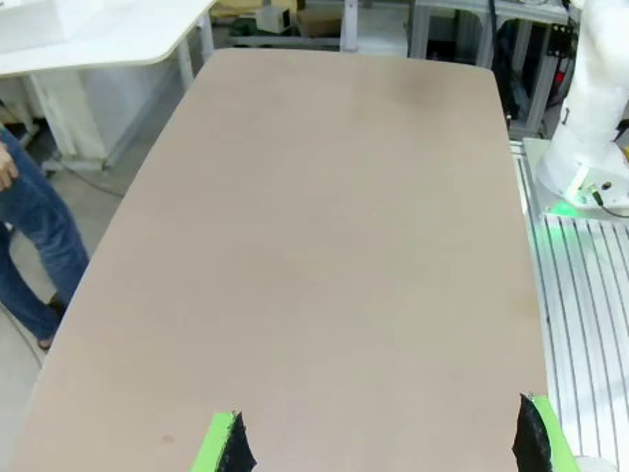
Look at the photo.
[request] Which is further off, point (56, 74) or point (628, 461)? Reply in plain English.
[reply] Comparing point (628, 461) and point (56, 74), the more distant object is point (56, 74).
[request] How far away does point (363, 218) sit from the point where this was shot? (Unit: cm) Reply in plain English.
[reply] From the viewpoint of this photo, point (363, 218) is 68.9 cm away.
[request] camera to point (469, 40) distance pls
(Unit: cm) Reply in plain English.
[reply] Point (469, 40) sits 239.5 cm from the camera.
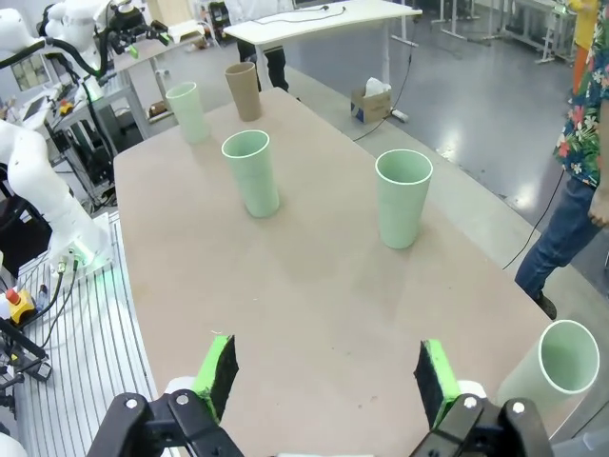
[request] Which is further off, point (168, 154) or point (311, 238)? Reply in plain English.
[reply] Comparing point (311, 238) and point (168, 154), the more distant object is point (168, 154).
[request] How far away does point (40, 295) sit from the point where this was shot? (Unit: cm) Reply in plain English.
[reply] From the viewpoint of this photo, point (40, 295) is 80.3 cm away.
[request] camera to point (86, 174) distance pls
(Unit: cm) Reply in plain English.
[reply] Point (86, 174) sits 215.0 cm from the camera.
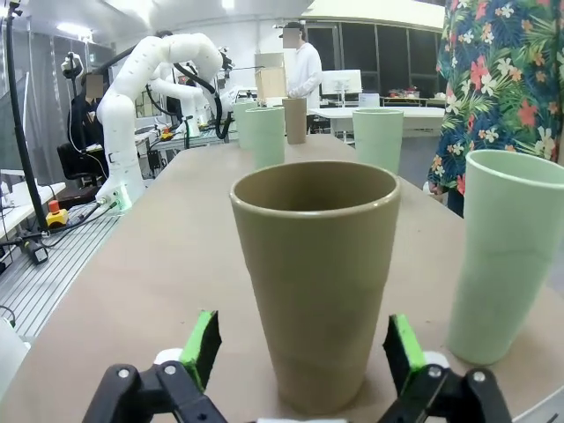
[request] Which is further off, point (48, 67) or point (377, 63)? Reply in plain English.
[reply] Comparing point (377, 63) and point (48, 67), the more distant object is point (377, 63).
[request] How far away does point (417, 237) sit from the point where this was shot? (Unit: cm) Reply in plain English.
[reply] From the viewpoint of this photo, point (417, 237) is 42.0 cm away.
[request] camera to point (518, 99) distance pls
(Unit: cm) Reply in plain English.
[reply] Point (518, 99) sits 50.4 cm from the camera.
